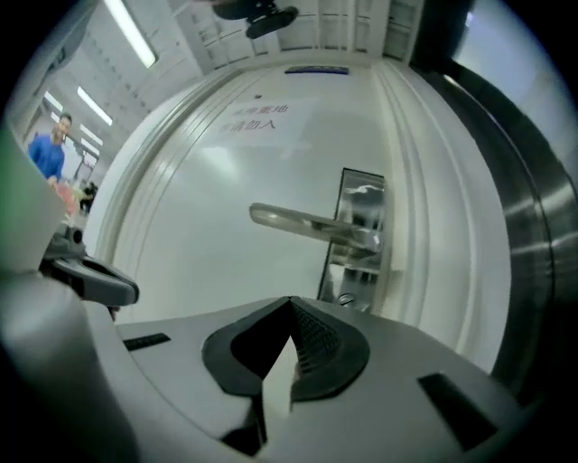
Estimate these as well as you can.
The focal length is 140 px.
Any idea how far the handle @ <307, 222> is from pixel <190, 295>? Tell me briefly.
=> Roughly 23.8 cm in a straight line.
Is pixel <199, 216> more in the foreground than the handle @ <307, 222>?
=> no
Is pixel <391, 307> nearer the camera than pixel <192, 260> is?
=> yes
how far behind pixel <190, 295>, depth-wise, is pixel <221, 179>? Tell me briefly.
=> Approximately 5.8 cm.
